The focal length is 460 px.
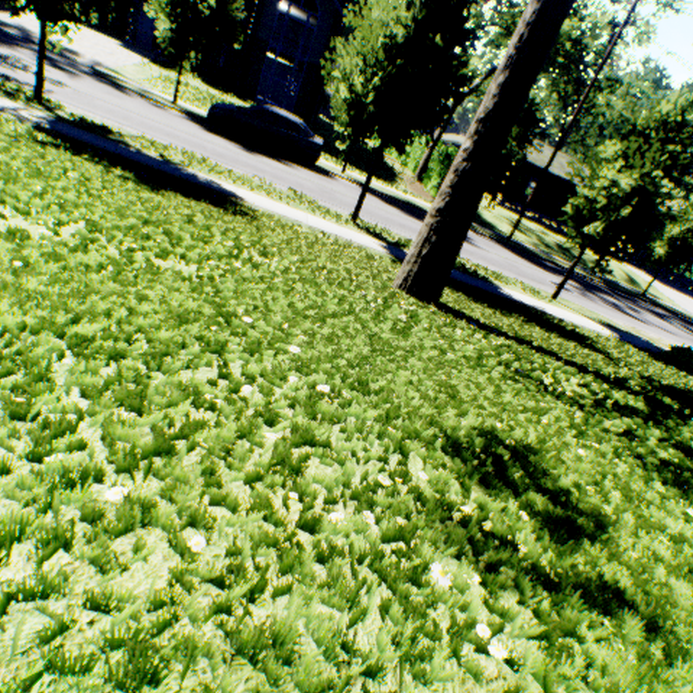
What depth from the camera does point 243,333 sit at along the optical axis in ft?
11.5

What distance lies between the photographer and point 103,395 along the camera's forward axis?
2.19 meters

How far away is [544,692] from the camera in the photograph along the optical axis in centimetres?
155

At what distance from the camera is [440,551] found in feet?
6.70

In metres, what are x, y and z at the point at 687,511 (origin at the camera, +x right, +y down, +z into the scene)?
(2.44, 1.18, 3.17)

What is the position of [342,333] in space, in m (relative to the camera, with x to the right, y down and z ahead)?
(-0.03, -0.11, 4.19)

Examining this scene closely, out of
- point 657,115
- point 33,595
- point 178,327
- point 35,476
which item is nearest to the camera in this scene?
point 33,595

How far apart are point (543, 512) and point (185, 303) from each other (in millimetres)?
2840

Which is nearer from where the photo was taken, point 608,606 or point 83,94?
point 608,606

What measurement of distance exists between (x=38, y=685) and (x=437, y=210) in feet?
23.4

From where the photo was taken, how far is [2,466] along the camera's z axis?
65.5 inches

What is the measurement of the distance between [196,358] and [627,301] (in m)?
25.4

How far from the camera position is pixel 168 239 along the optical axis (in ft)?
16.5

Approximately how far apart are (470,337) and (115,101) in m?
16.1

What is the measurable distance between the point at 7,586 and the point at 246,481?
0.89m

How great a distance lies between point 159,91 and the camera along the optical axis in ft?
78.0

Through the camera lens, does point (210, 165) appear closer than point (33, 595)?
No

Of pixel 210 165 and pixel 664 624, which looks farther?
pixel 210 165

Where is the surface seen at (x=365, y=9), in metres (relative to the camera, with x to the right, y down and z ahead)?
(0.44, -7.50, 10.47)

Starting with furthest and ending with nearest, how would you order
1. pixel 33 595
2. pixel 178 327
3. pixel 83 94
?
pixel 83 94
pixel 178 327
pixel 33 595

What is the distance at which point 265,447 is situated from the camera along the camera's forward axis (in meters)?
2.31

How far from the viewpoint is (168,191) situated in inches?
340

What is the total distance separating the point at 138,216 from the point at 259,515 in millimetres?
5136
